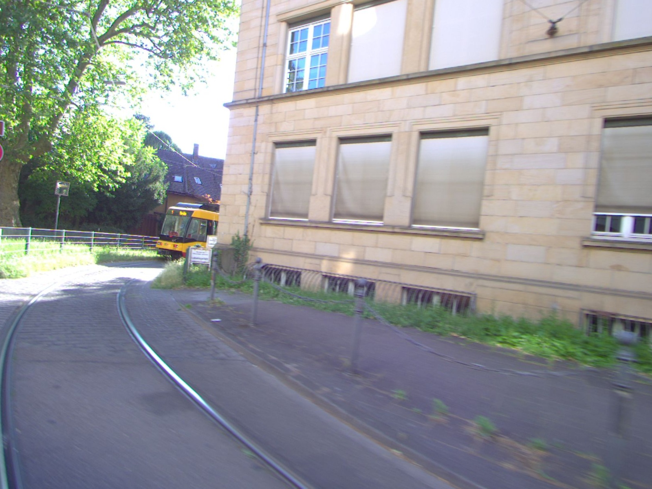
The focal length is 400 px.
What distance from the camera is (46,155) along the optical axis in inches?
825

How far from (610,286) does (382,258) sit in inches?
203

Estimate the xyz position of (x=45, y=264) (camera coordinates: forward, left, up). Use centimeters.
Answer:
(1100, 789, -54)

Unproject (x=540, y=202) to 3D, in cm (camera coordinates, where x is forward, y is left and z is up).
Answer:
(941, -488, 91)

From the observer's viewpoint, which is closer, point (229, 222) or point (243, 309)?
point (243, 309)

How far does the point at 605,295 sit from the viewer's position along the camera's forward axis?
339 inches

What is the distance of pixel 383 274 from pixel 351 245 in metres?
1.31

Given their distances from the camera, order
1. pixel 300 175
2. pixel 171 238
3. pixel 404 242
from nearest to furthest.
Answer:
1. pixel 404 242
2. pixel 300 175
3. pixel 171 238

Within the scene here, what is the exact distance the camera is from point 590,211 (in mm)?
8901

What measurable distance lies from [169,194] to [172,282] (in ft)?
86.9

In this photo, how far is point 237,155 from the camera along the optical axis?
14.4 meters

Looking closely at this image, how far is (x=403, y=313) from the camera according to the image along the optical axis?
8.24m

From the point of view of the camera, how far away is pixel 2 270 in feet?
29.2

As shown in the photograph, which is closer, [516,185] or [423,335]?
[423,335]

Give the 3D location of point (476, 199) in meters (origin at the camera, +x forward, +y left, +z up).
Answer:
(10.39, -3.81, 1.09)

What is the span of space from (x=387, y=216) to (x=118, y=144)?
2020 centimetres

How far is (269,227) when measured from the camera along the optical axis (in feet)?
44.3

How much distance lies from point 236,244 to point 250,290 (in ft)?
13.2

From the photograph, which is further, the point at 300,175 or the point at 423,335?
the point at 300,175

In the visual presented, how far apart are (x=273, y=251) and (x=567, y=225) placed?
26.9 feet

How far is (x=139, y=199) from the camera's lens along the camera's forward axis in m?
26.5

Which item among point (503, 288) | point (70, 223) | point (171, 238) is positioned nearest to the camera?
point (503, 288)

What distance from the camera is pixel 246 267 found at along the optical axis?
13.5 m
